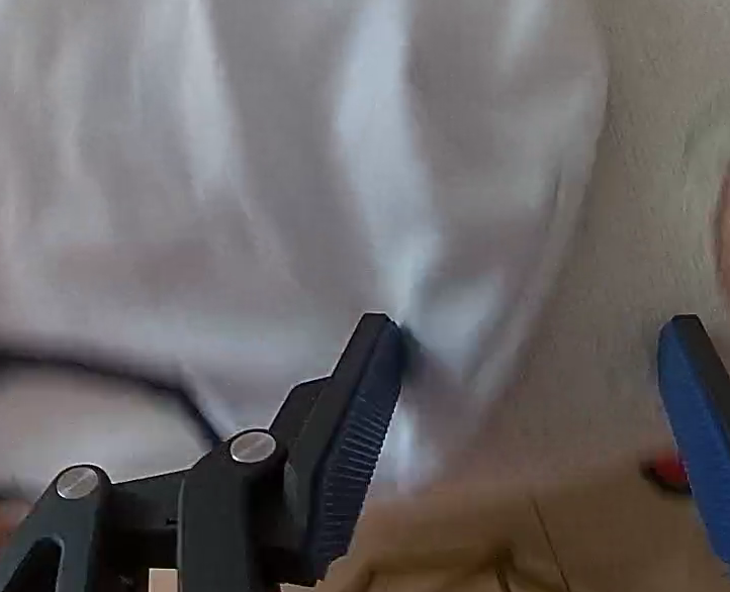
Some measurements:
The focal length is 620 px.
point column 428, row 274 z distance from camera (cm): 11.3
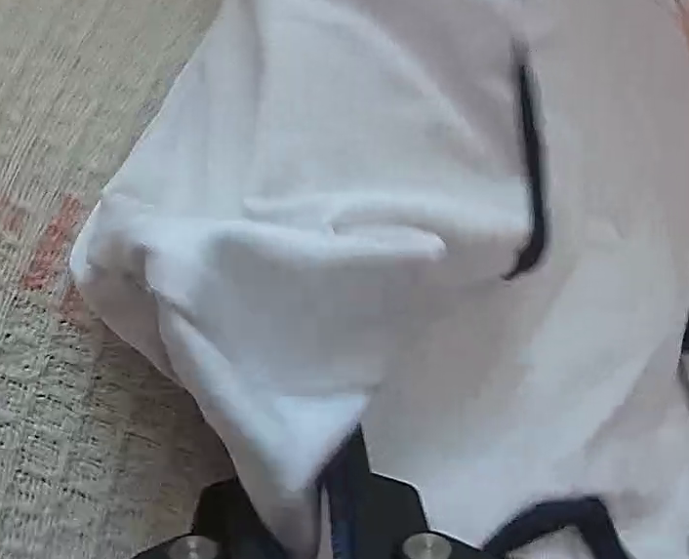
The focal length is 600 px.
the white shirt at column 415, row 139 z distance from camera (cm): 13.1
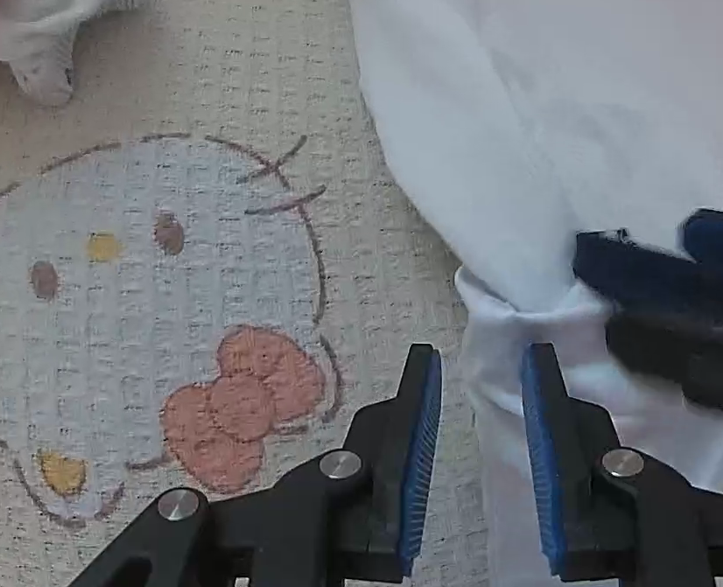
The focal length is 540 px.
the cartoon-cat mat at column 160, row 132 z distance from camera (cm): 16.9
